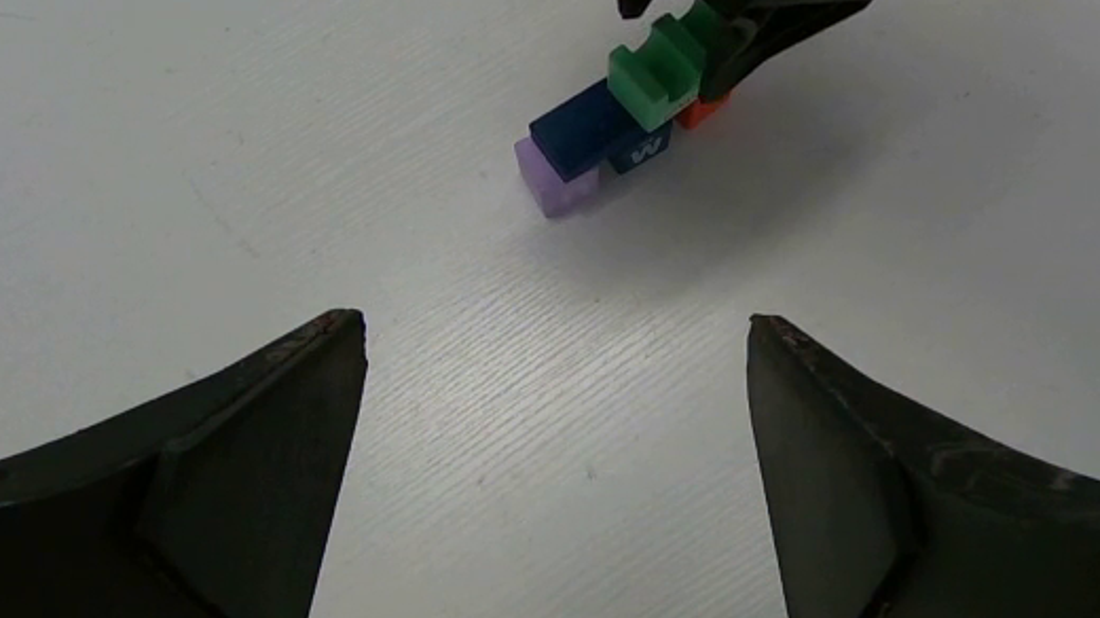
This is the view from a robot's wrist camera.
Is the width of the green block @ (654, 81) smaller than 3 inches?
Yep
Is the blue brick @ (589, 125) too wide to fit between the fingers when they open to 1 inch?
Yep
